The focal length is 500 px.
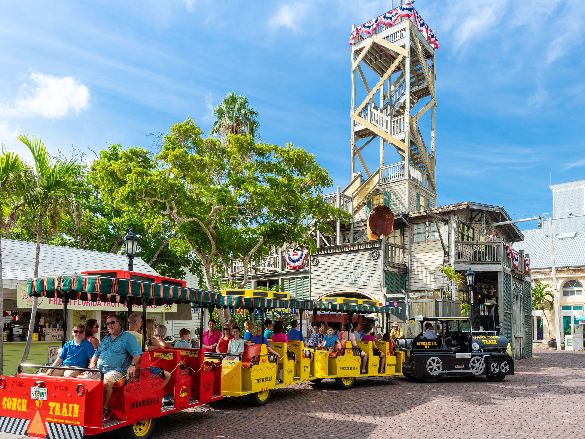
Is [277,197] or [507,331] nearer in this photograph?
[277,197]

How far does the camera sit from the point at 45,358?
14.6 metres

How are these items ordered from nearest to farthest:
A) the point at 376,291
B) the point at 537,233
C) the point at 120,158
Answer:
1. the point at 120,158
2. the point at 376,291
3. the point at 537,233

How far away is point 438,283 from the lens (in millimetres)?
23763

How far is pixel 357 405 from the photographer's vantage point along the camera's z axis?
1062 centimetres

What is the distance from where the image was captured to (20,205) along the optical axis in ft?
36.8

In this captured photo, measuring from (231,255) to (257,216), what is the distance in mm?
4339

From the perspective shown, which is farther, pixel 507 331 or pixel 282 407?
pixel 507 331

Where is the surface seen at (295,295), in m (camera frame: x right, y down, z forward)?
(0.19, 4.13, 27.27)

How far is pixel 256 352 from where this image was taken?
10.3 metres

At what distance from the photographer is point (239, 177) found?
57.2 ft

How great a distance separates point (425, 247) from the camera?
976 inches

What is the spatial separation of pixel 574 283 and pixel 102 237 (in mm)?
39628

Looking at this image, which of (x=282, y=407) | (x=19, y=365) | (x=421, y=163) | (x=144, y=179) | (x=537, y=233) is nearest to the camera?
(x=19, y=365)

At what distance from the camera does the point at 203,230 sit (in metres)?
18.5

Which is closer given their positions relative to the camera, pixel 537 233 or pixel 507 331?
pixel 507 331

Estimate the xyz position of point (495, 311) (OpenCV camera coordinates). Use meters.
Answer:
(10.27, 4.69, 25.27)

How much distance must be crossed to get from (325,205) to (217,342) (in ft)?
28.9

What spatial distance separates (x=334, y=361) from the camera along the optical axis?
13.2 meters

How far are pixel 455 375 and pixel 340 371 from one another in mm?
4147

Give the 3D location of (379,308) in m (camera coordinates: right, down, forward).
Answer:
(2.63, 2.70, 15.07)

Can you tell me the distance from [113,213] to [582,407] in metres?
23.8

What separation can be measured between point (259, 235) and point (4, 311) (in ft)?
27.8
